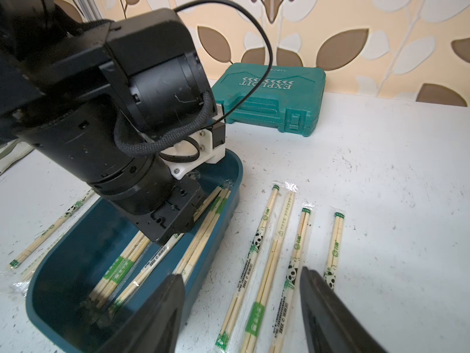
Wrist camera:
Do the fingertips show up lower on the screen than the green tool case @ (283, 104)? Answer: yes
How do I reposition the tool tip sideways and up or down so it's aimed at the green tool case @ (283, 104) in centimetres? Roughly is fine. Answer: right by 9 cm; up by 3 cm
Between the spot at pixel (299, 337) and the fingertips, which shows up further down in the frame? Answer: the spot at pixel (299, 337)
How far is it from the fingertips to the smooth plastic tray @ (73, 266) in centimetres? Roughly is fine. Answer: roughly 25 cm
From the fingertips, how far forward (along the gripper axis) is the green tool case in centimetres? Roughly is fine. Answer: roughly 34 cm
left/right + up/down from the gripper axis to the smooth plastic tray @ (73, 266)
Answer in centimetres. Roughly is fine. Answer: left by 20 cm; down by 11 cm
